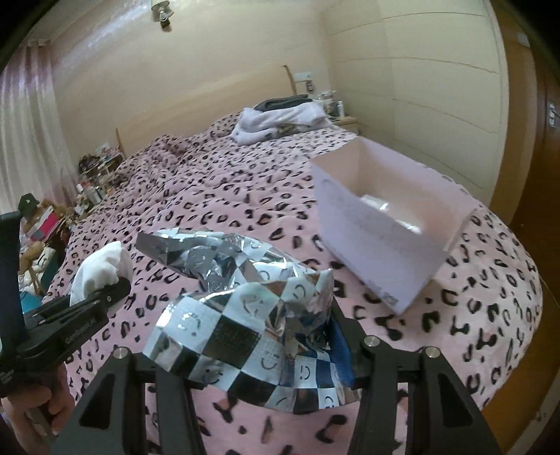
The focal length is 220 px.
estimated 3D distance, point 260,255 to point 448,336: 31 cm
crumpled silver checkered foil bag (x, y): 245,315
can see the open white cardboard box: yes
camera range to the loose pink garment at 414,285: not in frame
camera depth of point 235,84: 144 cm
